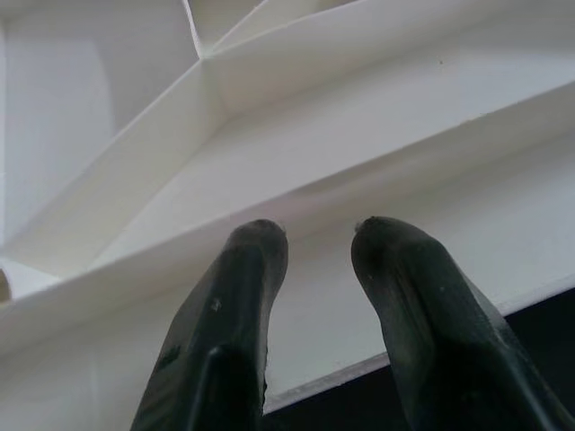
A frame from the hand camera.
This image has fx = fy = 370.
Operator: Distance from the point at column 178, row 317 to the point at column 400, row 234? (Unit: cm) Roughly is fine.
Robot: 5 centimetres
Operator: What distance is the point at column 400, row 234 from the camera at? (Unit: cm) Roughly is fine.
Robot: 8 centimetres
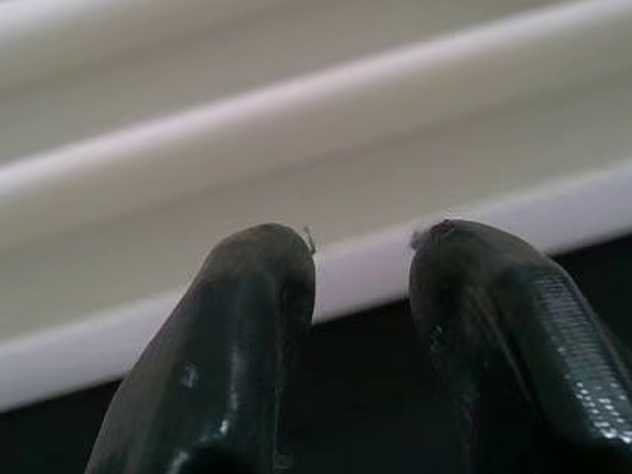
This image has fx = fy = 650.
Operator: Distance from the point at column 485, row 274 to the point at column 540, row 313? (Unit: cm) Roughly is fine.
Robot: 1 centimetre
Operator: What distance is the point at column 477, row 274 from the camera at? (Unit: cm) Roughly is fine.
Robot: 8 centimetres
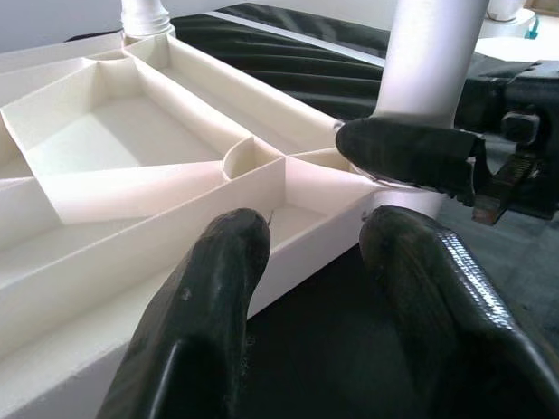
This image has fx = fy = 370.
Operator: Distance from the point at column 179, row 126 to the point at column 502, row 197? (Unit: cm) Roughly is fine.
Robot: 21 centimetres
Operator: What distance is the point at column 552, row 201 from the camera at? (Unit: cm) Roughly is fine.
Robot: 14 centimetres
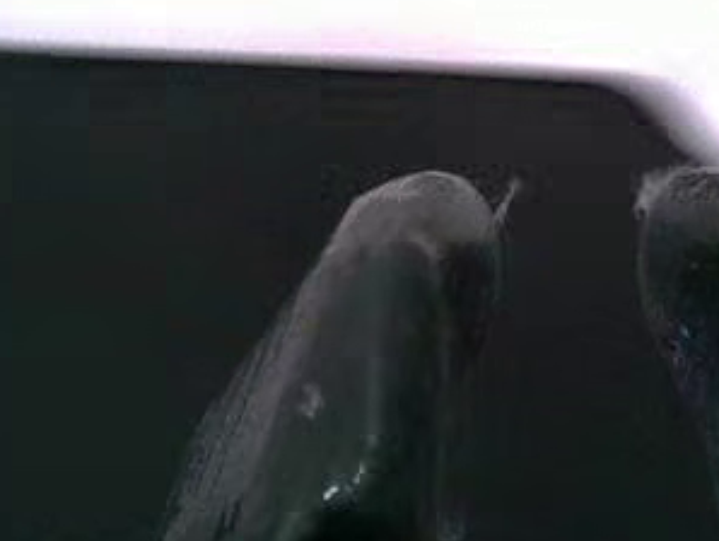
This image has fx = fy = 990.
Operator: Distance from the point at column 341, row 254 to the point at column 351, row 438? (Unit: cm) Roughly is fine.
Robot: 2 centimetres
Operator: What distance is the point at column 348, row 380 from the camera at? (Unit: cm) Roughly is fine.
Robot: 7 centimetres
